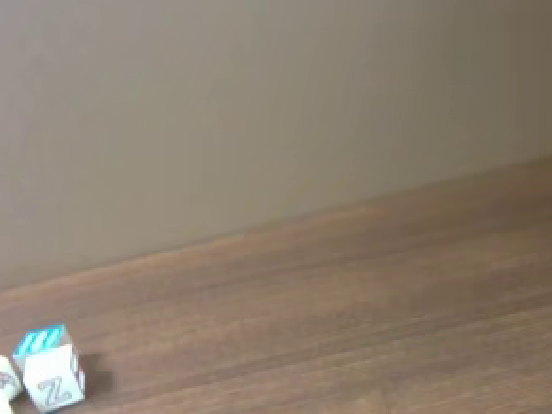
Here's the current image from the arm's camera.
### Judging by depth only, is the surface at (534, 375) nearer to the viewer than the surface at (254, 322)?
Yes

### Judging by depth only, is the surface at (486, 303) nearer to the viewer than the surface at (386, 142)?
Yes

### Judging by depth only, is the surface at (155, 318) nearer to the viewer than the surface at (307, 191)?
Yes

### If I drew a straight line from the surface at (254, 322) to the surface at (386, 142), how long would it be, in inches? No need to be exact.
10 in

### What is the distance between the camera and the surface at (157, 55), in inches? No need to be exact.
23 in

